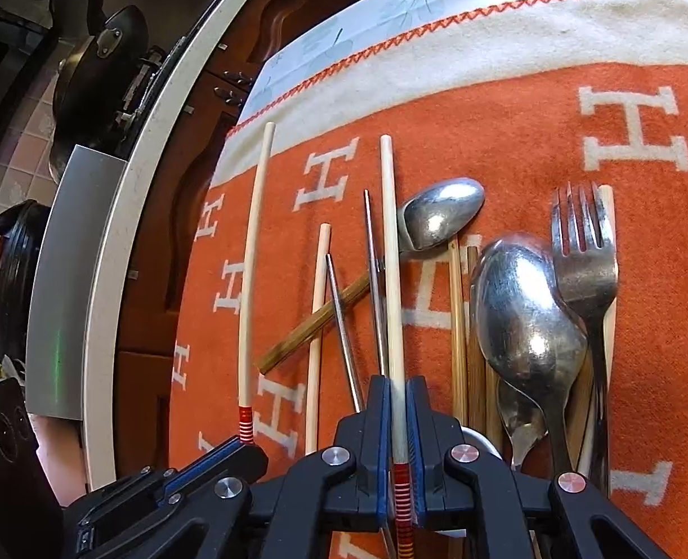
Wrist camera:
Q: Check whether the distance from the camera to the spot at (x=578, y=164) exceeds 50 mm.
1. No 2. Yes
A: 2. Yes
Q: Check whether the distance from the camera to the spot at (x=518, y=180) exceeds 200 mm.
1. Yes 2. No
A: 2. No
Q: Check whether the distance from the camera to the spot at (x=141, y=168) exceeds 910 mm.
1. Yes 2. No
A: 2. No
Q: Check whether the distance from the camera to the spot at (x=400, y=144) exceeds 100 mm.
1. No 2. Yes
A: 2. Yes
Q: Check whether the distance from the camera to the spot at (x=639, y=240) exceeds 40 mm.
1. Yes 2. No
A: 1. Yes
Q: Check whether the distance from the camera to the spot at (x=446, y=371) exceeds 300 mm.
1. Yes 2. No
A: 2. No
